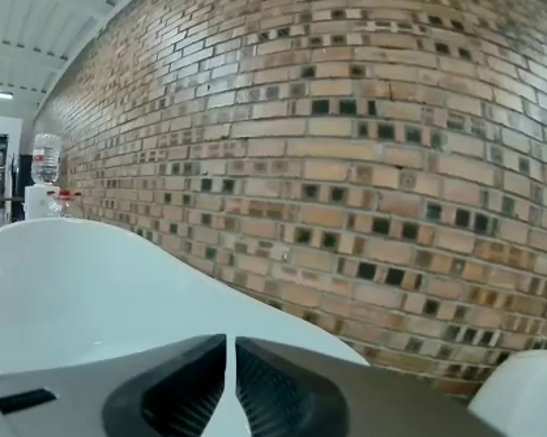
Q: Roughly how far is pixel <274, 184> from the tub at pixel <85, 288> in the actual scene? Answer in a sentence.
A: I'd say 87.4 centimeters.
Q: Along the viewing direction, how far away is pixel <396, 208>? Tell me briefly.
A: 47.8 centimeters.
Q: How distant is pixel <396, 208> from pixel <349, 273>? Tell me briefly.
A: 20.4 centimeters or so.
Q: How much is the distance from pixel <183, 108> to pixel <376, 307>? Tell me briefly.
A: Somewhere around 93.2 centimeters.
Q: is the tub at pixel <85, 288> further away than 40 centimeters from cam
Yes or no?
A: yes
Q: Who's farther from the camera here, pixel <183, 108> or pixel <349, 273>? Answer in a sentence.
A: Pixel <183, 108> is more distant.
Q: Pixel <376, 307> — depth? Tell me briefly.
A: Around 49.0 centimeters.
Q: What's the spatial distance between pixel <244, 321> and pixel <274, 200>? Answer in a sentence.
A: I'd say 37.4 centimeters.
